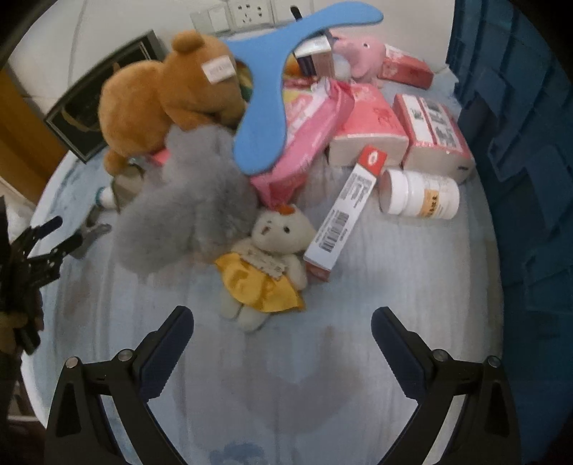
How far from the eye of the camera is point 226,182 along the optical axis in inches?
6.46

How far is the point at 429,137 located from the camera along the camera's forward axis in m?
0.181

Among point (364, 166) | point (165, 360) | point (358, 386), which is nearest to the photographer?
point (165, 360)

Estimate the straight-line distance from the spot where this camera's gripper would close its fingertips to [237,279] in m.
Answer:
0.055

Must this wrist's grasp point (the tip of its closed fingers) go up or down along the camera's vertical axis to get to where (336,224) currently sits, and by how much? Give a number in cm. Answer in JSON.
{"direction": "up", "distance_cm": 4.9}

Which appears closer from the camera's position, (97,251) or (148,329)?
(148,329)

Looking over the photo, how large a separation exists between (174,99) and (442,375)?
24.1 centimetres

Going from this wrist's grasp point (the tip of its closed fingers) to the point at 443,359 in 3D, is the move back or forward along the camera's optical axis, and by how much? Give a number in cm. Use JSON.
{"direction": "back", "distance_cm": 7.1}

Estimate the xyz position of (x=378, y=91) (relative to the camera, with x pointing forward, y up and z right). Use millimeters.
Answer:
(213, 186, 115)

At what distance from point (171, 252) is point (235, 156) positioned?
9.7 cm

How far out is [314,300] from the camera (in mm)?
179

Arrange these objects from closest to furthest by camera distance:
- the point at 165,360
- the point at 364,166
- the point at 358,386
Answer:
the point at 165,360, the point at 358,386, the point at 364,166

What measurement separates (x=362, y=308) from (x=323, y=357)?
5.3 cm

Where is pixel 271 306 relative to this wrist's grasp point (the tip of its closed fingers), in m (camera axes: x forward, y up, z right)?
(0.038, -0.015, -0.012)

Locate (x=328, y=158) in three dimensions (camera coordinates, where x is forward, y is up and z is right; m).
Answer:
(0.221, 0.087, 0.046)

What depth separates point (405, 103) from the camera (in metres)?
0.205

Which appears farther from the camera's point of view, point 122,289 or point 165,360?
point 122,289

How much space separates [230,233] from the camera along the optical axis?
17.7cm

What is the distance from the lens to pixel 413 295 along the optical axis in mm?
175

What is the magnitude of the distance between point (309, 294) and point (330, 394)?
91mm

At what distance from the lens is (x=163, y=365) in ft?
0.227

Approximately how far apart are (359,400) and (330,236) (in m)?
0.144

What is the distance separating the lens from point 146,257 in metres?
0.143

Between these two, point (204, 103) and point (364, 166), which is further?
point (364, 166)

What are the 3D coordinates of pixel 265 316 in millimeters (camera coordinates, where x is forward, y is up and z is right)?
(171, -61, -16)

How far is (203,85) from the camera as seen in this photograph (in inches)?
5.48

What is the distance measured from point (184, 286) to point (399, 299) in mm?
196
